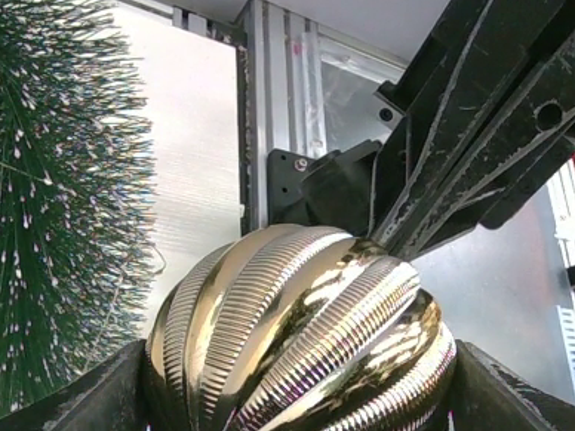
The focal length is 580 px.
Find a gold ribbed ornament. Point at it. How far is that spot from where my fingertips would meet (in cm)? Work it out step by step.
Where the fingertips would meet: pixel (303, 353), depth ≈ 14.9 cm
Gold ribbed ornament: pixel (298, 384), depth ≈ 11.6 cm
Forward = object depth - fingertip depth = 11.6 - 14.9 = -3.3 cm
Right of the fingertips ≈ 0.0 cm
Down from the fingertips ≈ 0.2 cm
Straight-line distance = √(forward² + right² + down²) = √((-3.3)² + 0.0² + 0.2²) = 3.3 cm
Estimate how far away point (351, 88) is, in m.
0.74
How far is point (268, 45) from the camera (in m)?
0.69
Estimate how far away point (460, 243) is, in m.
0.76
